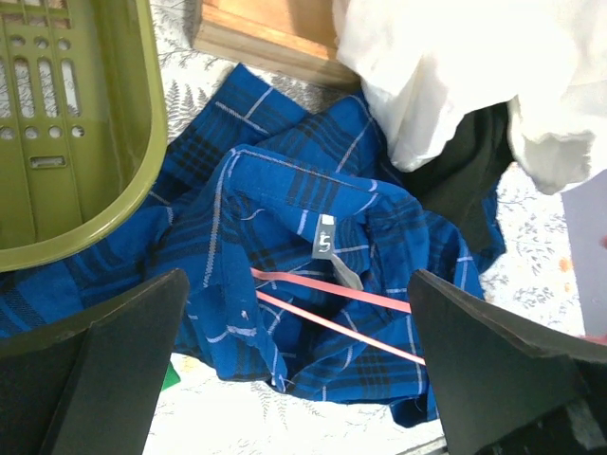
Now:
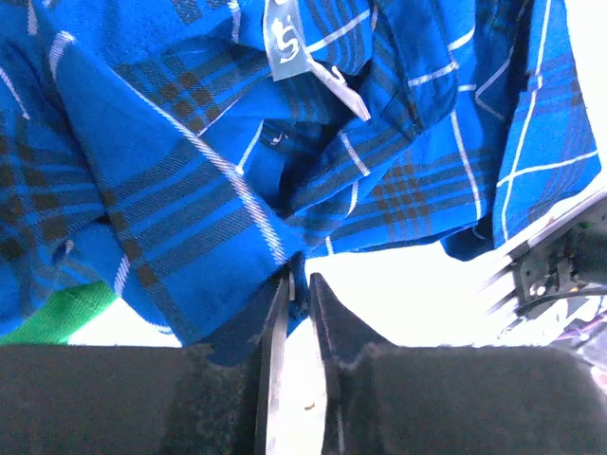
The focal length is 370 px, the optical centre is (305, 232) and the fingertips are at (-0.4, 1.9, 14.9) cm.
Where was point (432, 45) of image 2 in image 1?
[403, 274]
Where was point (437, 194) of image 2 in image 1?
[394, 370]
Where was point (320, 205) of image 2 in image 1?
[328, 359]
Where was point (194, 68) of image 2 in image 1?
[267, 248]
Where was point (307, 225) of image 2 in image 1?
[316, 373]
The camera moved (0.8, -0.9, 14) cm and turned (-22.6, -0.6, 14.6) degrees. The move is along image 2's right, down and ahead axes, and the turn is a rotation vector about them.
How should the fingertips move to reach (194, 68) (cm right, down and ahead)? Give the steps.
Same point in image 1: (267, 248)
Lens distortion: small
Without the rotation = (267, 248) rotated by (22.6, 0.6, -14.6) degrees = (255, 108)
Shift in x = 255 - 194 = 61 px
Pixels from centre = 255 - 305 = -50 px
Depth = (focal length * move right - pixels from centre * move ahead) / shift = (370 * 0.8 - (-50) * 14) / 61 = (296 - (-700)) / 61 = 996 / 61 = 16.3 cm
Right of the camera = (x - centre x) * depth / focal length = (194 - 305) * 16.3 / 370 = -4.9 cm
Down from the camera = (y - centre y) * depth / focal length = (68 - 232) * 16.3 / 370 = -7.2 cm
From the fingertips = (right, down, depth) - fingertips = (-4.9, -7.2, 16.3) - (-0.4, 1.9, 14.9) = (-4.5, -9.1, 1.4) cm
Between the fingers? no
